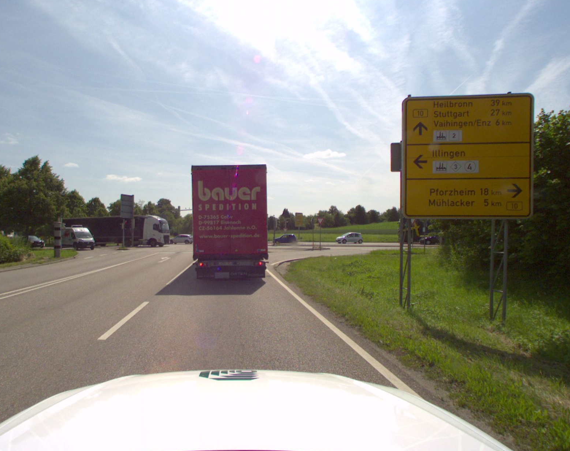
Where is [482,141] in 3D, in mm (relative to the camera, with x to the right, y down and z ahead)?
(3905, -1674, 8175)

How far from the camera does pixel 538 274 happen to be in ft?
38.0

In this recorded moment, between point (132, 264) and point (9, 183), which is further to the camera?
point (9, 183)

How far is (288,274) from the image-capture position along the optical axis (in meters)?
14.2

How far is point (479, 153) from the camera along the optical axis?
26.8 ft

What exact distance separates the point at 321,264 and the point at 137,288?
13.2 meters

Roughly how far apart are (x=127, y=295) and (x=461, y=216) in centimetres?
799

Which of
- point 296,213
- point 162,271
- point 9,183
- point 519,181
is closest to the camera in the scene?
point 519,181

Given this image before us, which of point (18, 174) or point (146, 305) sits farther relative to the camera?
point (18, 174)

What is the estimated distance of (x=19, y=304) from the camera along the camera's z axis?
713 centimetres

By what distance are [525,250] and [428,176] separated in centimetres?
394

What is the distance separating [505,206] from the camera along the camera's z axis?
8.16 metres

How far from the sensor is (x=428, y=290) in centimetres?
1109

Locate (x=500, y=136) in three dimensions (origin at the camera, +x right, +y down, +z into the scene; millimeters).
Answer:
(4235, -1762, 8183)

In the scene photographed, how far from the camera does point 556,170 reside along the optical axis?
32.3ft

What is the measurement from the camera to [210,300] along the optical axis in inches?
323

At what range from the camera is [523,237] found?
31.9ft

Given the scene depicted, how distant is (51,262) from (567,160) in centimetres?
2194

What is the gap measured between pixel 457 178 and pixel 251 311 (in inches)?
198

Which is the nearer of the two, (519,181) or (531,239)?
(519,181)

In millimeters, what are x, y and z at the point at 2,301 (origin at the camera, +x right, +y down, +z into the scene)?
(-6848, 1812, 7431)

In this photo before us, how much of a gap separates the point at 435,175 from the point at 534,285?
5121 millimetres

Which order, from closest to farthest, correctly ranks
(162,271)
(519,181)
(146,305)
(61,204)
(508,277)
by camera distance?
(146,305) < (519,181) < (508,277) < (162,271) < (61,204)
